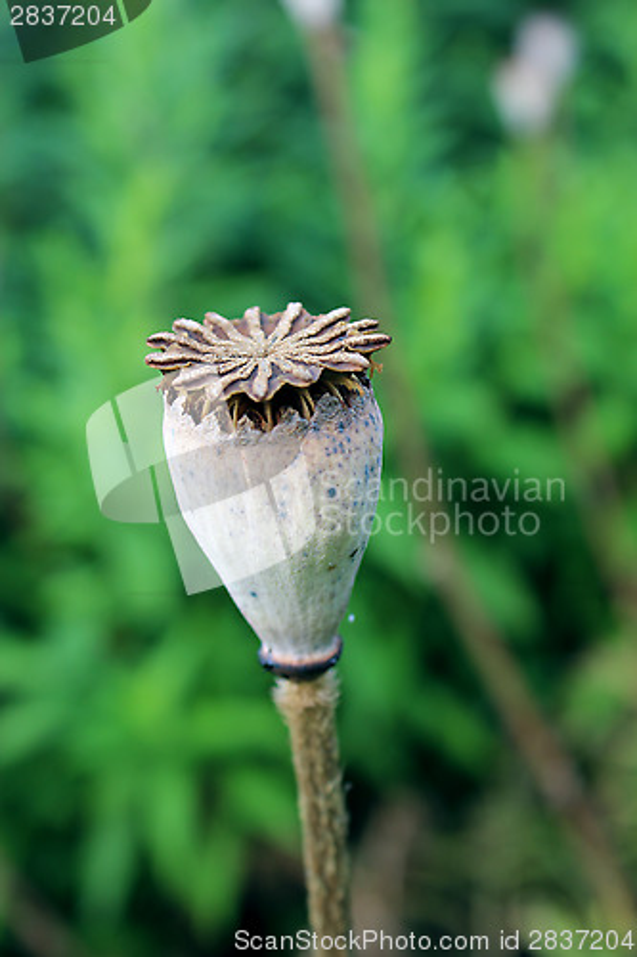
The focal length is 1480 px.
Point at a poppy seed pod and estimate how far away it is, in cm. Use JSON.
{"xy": [276, 464], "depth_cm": 12.5}
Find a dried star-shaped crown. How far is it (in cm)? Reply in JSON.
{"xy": [264, 351], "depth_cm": 12.5}
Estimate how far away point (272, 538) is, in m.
0.129
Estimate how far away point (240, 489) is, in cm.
12.7
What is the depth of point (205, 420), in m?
0.125
